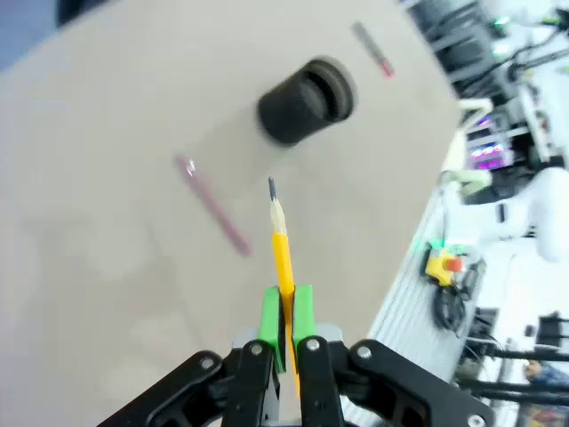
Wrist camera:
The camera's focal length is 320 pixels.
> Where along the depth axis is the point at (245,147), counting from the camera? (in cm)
approximately 39.8 cm
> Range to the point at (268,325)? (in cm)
approximately 11.7 cm
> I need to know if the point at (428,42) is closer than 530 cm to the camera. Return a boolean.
true
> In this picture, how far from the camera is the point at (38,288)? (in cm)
approximately 24.9 cm
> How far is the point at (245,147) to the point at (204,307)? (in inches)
approximately 7.9 in
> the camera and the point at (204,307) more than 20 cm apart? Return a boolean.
true
